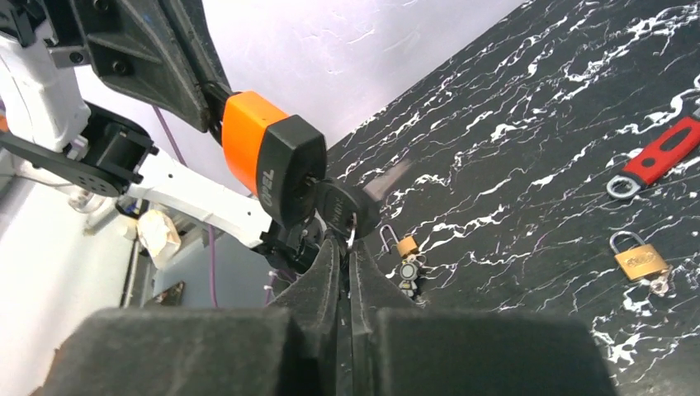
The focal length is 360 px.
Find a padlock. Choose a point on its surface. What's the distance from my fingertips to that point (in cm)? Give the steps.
Where the fingertips would meet: pixel (346, 247), depth: about 14.9 cm
Padlock: pixel (640, 261), depth: about 38.3 cm
Ahead = object depth - fingertip depth = 38.3 - 14.9 = 23.4 cm
Right of the fingertips: about 31.6 cm
Down from the fingertips: about 4.6 cm
Straight-line distance = sqrt(ahead^2 + right^2 + down^2) = sqrt(23.4^2 + 31.6^2 + 4.6^2) = 39.6 cm
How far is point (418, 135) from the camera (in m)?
0.695
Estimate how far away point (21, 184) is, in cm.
234.3
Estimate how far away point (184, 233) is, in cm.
101.2
